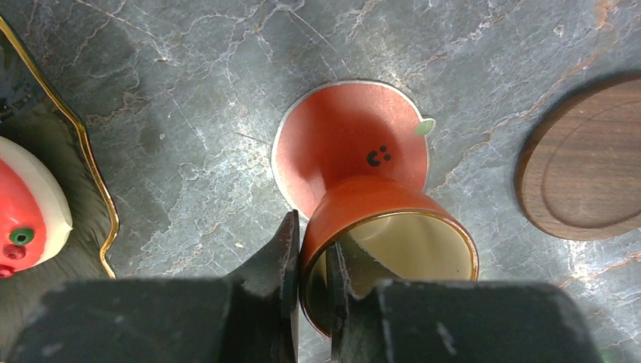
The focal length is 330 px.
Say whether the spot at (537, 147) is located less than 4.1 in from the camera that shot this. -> no
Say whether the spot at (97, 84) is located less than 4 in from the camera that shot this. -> no
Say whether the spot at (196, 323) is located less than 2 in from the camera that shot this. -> yes
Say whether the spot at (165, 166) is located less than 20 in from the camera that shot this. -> yes
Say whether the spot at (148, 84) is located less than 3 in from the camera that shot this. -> no
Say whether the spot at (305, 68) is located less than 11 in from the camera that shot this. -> yes
